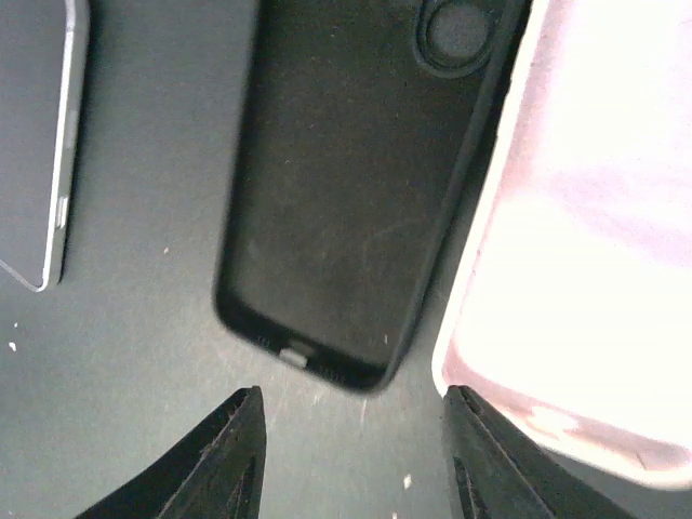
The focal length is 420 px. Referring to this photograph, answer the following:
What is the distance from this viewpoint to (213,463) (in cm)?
6.3

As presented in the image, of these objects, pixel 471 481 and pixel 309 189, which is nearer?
pixel 471 481

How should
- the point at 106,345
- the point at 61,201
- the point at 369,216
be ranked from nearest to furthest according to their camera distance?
the point at 369,216, the point at 61,201, the point at 106,345

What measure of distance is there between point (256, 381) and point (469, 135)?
12.8cm

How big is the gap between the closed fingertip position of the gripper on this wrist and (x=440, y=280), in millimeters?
56

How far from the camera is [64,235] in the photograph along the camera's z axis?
202 mm

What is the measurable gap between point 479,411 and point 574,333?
6.0 cm

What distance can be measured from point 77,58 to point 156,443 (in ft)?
0.607

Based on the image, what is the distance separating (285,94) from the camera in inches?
5.50

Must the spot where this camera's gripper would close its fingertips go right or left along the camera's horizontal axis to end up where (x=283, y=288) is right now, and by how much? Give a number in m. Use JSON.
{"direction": "left", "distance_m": 0.025}

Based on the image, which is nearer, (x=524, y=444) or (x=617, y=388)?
(x=524, y=444)

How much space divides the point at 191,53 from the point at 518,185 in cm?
12.0

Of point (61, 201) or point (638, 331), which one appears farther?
point (61, 201)

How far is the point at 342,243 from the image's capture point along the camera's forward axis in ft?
0.480

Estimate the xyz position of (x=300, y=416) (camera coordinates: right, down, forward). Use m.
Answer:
(-0.017, 0.065, 0.175)

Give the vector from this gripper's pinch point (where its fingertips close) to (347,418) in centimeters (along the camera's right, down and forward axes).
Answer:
(0.0, 2.9, 7.0)

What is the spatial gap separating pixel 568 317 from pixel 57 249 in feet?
0.724

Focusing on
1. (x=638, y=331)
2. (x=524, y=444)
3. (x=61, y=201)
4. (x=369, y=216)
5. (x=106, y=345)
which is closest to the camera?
(x=524, y=444)

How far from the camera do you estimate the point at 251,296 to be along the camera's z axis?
0.554ft

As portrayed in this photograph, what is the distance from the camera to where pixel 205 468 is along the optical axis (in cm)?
6.0

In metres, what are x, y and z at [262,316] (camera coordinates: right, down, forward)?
(-0.032, 0.022, 0.169)

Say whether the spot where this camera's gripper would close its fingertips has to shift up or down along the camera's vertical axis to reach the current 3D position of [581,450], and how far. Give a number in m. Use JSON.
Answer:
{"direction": "down", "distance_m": 0.022}

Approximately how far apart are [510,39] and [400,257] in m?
0.069

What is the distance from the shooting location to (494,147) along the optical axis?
0.117 m

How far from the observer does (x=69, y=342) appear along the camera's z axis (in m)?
0.228

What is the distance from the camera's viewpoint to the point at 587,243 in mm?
113

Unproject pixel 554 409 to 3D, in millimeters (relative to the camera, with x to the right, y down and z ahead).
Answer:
(64, 45, 127)
